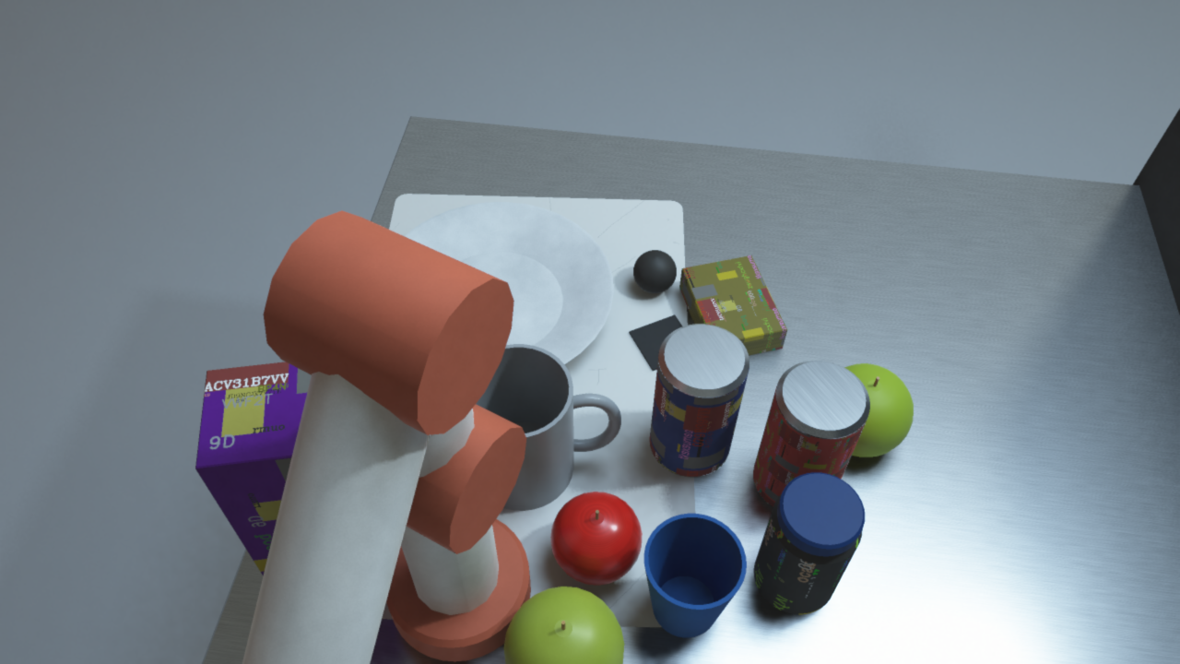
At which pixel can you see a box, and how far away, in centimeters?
(734, 302), 84.6 centimeters

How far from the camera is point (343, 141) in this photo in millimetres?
1983

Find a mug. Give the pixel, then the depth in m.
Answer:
(532, 406), 0.776 m

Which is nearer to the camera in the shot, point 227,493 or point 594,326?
point 227,493

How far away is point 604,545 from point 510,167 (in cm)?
46.1

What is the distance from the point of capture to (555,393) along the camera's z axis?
74.4 centimetres

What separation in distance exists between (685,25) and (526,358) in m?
1.703

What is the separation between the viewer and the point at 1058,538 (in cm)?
74.2

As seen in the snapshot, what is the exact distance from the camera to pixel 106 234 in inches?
71.53

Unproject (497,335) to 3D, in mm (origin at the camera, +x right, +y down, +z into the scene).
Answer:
(-44, 2, 462)

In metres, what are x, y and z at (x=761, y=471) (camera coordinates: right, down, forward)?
(0.132, 0.107, 0.739)

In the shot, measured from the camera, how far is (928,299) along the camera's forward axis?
34.97 inches

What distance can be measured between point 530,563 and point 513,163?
1.452 feet

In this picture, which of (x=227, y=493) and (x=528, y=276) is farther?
(x=528, y=276)

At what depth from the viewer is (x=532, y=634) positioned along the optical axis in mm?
620

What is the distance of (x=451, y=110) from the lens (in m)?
2.046

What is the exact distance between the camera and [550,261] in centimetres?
90.3

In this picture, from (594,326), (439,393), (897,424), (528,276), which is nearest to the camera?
(439,393)

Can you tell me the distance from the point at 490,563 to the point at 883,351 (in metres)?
0.409
